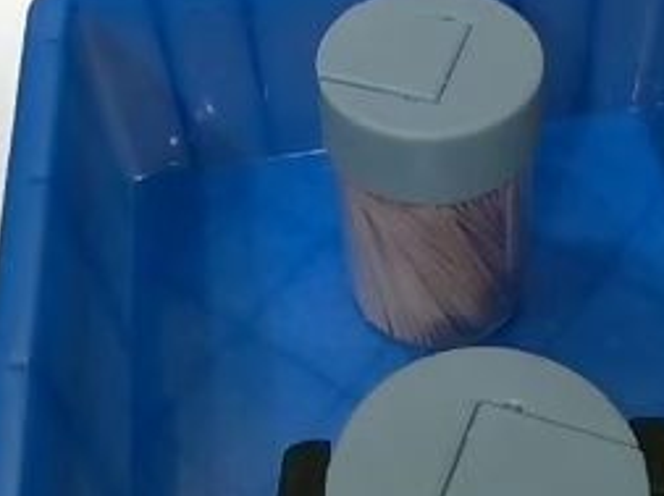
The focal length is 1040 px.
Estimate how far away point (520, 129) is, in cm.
21.4
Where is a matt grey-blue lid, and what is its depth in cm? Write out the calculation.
Position in the image: (426, 69)
Edges: (321, 95), (539, 95)
Apparent size = 539 - 321 = 218 px
Actual size ≈ 4.4 cm
Depth = focal length · actual size / apparent size = 1040 · 4.4 / 218 = 21.0 cm
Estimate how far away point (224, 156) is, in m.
0.303
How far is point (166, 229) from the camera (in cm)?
28.8
